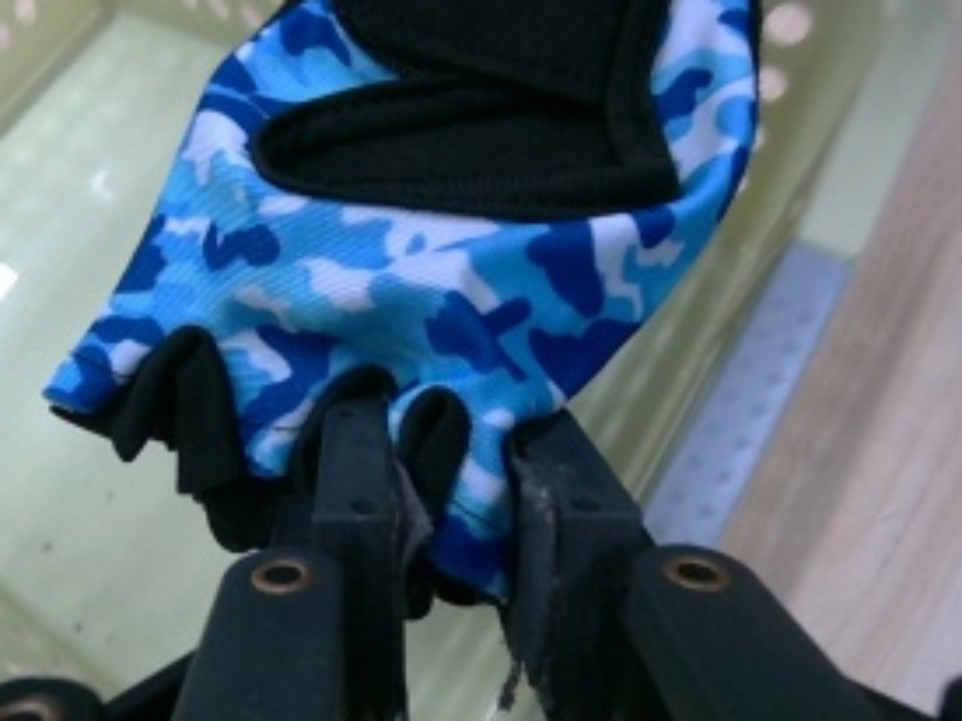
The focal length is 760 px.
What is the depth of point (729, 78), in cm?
8.2
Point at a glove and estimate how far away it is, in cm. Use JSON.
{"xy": [460, 162], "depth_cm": 9.0}
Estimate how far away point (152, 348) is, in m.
0.092
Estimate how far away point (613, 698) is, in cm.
7.6
